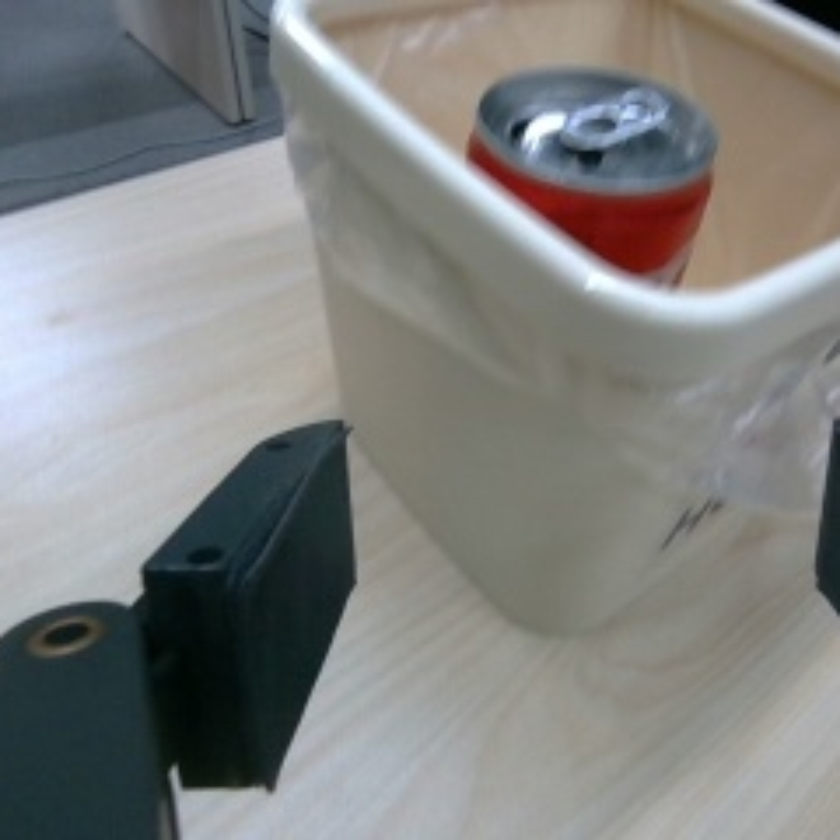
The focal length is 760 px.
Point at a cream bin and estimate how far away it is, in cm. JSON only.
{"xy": [526, 474], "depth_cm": 19.6}
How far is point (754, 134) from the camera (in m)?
0.264
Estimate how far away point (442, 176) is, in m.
0.154
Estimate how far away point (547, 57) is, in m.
0.268
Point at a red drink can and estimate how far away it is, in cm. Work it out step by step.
Location: (596, 166)
Endpoints: (476, 110), (704, 201)
Size in pixels = sqrt((704 - 476)^2 + (201 - 110)^2) = 245 px
Actual size ≈ 5.4 cm
Depth = focal length * actual size / size in pixels = 760 * 5.4 / 245 = 16.8 cm
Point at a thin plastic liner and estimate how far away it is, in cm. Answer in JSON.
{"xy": [824, 397], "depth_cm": 20.0}
